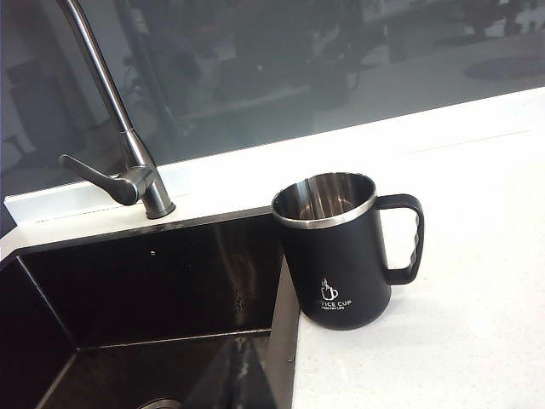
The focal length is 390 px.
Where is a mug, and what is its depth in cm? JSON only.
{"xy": [351, 276], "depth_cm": 29.0}
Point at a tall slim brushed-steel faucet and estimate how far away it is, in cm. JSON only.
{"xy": [140, 182], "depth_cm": 56.0}
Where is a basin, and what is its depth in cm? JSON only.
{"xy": [145, 317], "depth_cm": 62.7}
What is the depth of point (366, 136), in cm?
59.6
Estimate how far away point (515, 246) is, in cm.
36.0
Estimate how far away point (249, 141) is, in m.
0.643
